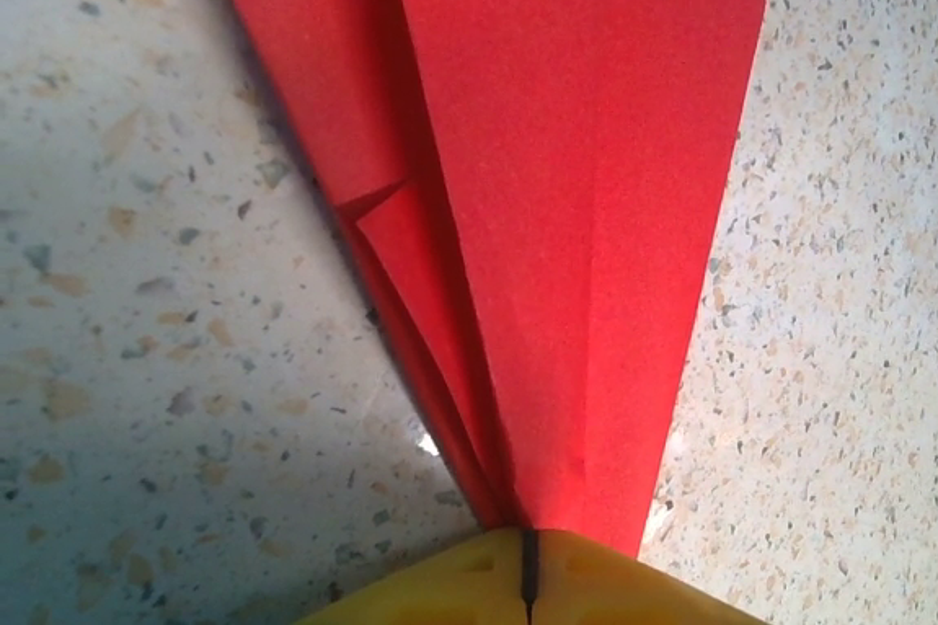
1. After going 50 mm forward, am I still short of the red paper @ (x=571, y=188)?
no
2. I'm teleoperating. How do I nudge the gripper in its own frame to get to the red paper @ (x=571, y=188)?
5 mm to the right, 50 mm up and 22 mm forward
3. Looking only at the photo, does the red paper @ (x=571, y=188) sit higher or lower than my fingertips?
higher
